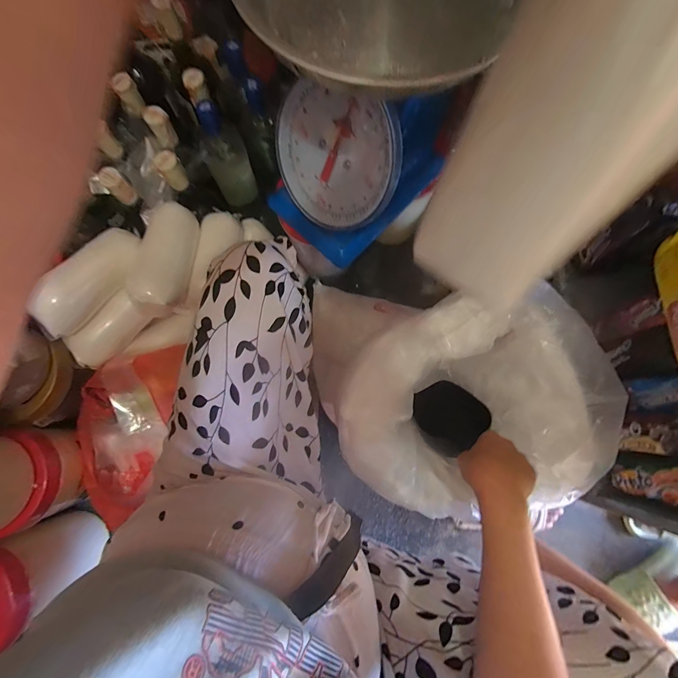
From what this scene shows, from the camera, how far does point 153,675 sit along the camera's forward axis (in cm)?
15.8

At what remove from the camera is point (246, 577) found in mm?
296

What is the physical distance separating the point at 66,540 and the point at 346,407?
2.137 ft

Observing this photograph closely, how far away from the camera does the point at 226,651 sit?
7.32 inches

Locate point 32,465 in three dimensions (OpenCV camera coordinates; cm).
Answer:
(-47.2, 19.5, 52.1)

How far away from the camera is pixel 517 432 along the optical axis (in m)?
0.47

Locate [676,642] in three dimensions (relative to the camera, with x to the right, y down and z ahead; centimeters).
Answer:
(70.0, 63.0, 68.1)

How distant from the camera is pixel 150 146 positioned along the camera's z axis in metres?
0.62

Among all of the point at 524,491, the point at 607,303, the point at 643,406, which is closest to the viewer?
the point at 524,491

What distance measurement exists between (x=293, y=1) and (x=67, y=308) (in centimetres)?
54.3

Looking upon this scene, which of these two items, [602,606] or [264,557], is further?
[602,606]

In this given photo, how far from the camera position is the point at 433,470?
18.84 inches

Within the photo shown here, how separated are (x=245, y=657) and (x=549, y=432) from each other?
0.41 m

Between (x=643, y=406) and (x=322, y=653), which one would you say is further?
(x=643, y=406)

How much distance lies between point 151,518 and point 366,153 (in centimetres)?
51.6

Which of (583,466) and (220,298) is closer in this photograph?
(220,298)

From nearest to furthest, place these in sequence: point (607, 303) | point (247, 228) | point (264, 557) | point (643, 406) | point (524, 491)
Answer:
1. point (264, 557)
2. point (524, 491)
3. point (643, 406)
4. point (607, 303)
5. point (247, 228)

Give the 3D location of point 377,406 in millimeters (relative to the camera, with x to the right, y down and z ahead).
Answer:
(51, 91, 446)

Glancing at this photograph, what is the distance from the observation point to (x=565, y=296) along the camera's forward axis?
1.740 feet

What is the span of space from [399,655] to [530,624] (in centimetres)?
14.2

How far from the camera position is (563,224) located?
166 mm

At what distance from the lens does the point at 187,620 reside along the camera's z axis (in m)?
0.18

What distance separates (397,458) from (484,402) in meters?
0.17
